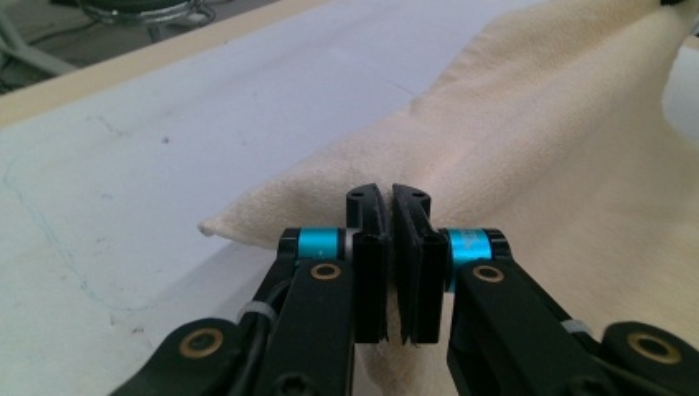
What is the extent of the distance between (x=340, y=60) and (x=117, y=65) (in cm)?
21.0

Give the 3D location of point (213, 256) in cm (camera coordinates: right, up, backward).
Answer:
(-7.7, -3.4, -20.5)

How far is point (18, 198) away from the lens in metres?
0.223

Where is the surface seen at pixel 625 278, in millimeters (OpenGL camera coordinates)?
(168, -49, -213)

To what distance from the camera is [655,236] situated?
0.235m

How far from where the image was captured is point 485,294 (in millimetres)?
64

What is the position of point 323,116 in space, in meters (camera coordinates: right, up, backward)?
(-0.020, 0.067, -0.296)

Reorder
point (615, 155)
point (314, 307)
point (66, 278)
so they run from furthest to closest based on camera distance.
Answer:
point (615, 155) → point (66, 278) → point (314, 307)

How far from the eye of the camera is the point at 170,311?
7.21 inches

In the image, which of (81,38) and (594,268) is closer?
(594,268)

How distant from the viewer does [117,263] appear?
199 millimetres

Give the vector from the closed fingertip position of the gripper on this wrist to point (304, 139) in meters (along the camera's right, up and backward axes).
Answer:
(-0.044, 0.051, -0.162)

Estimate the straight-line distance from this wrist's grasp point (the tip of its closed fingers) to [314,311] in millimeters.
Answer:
56

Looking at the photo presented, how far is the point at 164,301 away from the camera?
7.33 inches

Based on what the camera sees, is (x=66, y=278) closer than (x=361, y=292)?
No

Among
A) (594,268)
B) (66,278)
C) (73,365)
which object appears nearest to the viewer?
(73,365)

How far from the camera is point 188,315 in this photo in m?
0.182

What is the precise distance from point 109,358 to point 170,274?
4.7cm

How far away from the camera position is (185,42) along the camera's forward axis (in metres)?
0.362

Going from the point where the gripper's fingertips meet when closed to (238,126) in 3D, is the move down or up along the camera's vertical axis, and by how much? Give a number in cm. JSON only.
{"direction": "up", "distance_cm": 6.2}

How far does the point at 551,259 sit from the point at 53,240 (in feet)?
0.971

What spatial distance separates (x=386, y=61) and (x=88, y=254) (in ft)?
0.980

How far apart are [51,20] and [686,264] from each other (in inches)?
87.26

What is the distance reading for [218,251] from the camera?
20.7 centimetres

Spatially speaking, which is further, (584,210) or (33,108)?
(33,108)

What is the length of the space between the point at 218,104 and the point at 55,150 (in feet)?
0.387

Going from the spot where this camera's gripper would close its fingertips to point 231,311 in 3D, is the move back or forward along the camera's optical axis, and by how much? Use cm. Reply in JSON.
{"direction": "forward", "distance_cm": 7.3}
